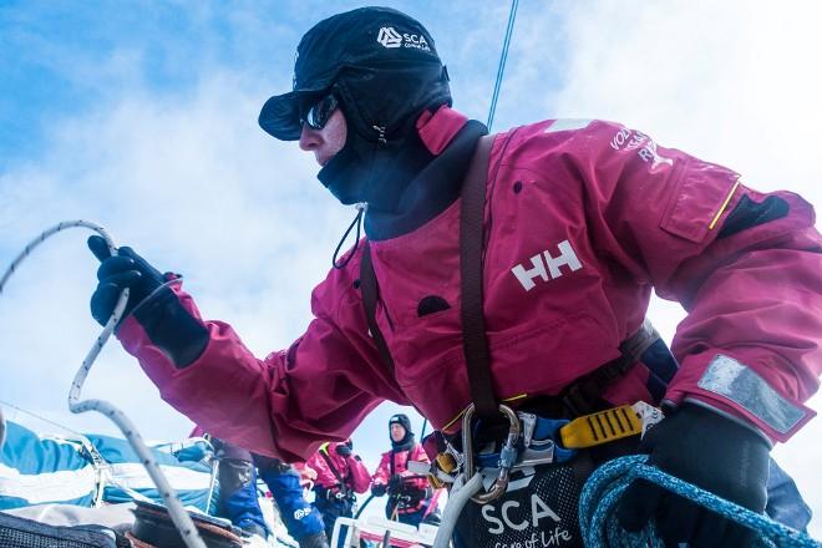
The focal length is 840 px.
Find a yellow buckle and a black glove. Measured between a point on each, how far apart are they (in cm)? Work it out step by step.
Yellow buckle: at (600, 427), depth ≈ 97.0 cm
Black glove: at (153, 310), depth ≈ 115.6 cm
Offset in the image plane ≈ 58.8 cm
Depth offset = 115.6 - 97.0 = 18.6 cm
Straight-line distance = sqrt(offset in the image plane^2 + depth offset^2) = sqrt(58.8^2 + 18.6^2) = 61.7 cm
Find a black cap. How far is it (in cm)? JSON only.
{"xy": [344, 55], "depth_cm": 129.7}
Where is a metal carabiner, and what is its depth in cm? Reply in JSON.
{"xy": [503, 453], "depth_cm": 98.8}
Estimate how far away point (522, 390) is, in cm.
102.5
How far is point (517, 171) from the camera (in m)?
1.077
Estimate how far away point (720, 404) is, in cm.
83.7
